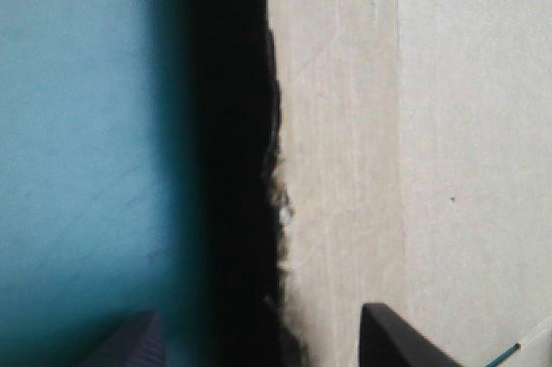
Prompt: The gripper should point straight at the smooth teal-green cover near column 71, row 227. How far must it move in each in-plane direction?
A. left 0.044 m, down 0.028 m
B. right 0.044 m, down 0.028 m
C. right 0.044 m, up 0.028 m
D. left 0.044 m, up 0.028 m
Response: D. left 0.044 m, up 0.028 m

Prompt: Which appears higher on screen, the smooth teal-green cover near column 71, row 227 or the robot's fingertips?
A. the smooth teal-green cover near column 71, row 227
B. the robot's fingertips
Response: A. the smooth teal-green cover near column 71, row 227

